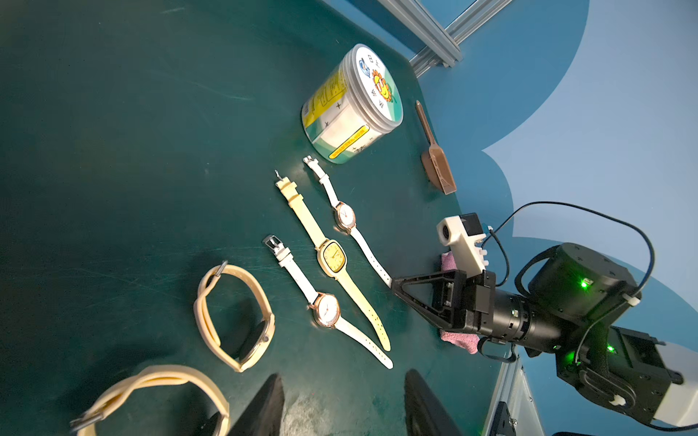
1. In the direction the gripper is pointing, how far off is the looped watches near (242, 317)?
Approx. 8.0 centimeters.
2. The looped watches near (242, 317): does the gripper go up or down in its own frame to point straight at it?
Down.
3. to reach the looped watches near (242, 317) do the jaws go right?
Nope
